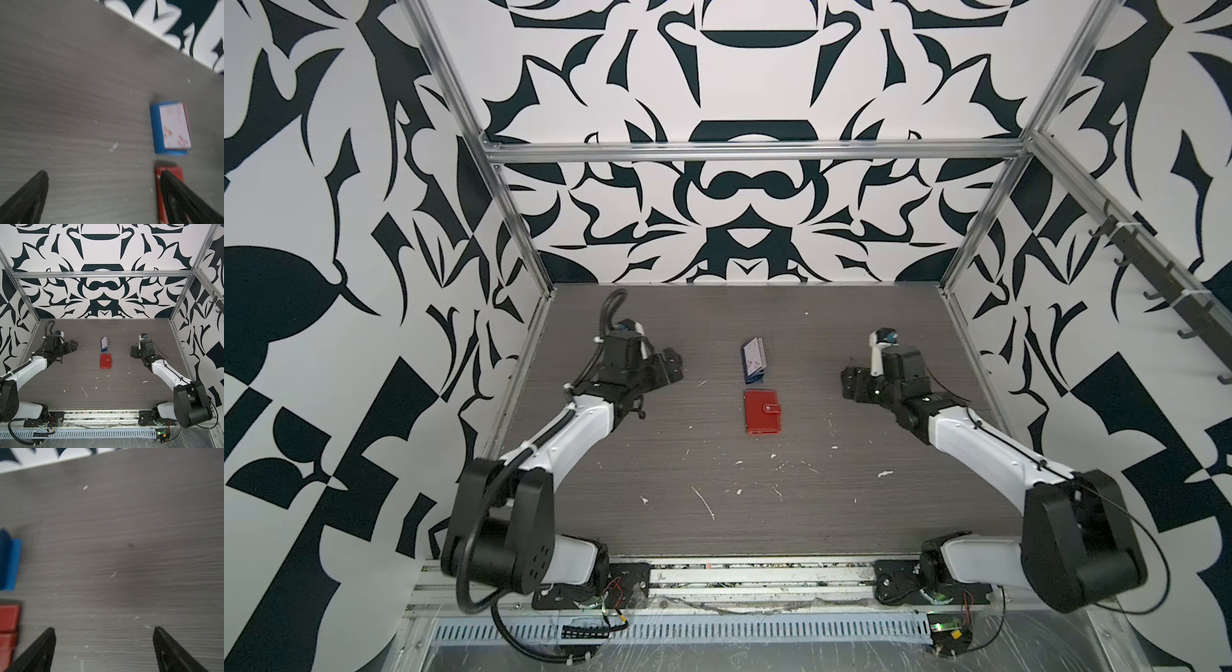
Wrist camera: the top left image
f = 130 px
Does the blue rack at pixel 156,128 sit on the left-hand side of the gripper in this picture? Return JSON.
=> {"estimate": false}
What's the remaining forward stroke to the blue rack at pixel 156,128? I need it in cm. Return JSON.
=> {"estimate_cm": 17.1}
